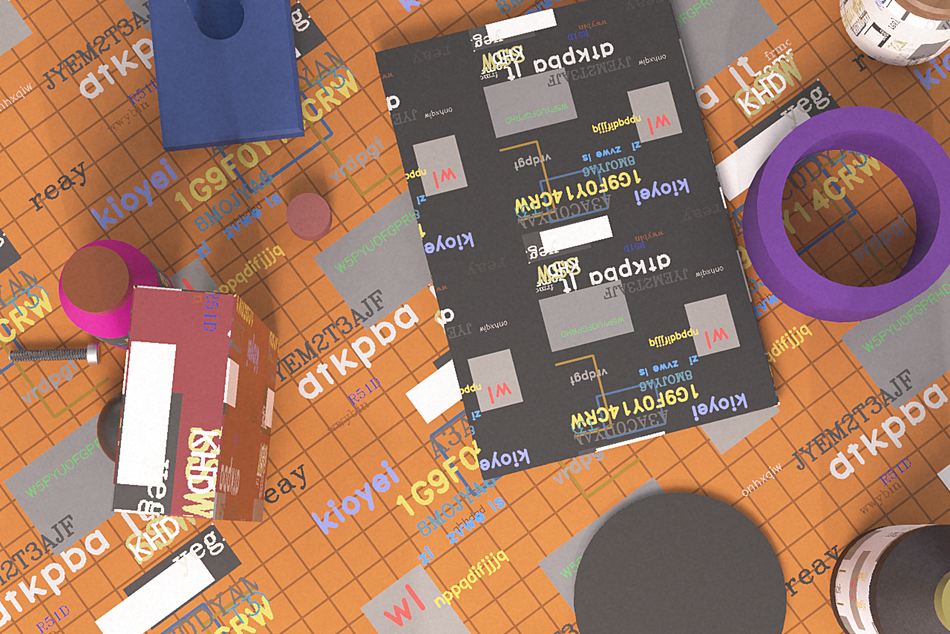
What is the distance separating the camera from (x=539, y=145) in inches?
38.00

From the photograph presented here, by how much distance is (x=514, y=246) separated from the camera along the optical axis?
0.96 meters

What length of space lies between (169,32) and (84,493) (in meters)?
0.23

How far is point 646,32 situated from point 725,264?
12.3cm

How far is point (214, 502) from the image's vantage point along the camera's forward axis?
30.17 inches

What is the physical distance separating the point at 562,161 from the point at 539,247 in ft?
0.15

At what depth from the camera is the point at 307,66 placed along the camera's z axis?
980 mm

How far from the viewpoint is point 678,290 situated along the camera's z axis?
958 millimetres

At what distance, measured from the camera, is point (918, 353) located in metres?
0.97

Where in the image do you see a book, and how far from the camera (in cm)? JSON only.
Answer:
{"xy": [575, 231], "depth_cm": 96.1}

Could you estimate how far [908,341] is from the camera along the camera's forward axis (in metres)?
0.97

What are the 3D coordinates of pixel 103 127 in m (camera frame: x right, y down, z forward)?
(-0.187, -0.095, 0.976)

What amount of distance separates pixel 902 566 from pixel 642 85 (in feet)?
0.91

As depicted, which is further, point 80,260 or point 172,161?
point 172,161

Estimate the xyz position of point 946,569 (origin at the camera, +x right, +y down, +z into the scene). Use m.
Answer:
(0.200, 0.107, 0.823)

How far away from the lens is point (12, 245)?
969 mm

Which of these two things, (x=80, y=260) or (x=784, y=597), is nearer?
(x=80, y=260)
